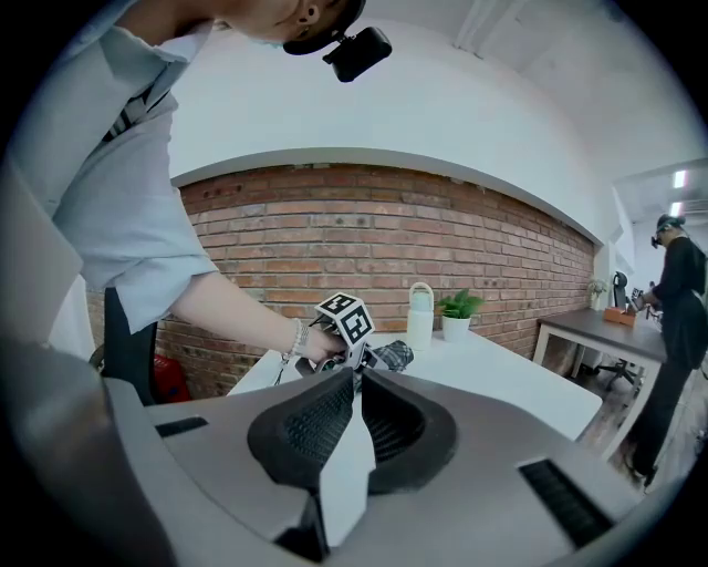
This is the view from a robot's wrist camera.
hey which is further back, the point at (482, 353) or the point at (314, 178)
point at (314, 178)
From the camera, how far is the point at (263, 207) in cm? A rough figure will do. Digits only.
62
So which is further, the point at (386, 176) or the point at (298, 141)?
point at (386, 176)
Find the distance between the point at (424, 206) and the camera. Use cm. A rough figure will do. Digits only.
66
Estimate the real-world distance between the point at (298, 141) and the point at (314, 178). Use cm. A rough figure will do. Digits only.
17
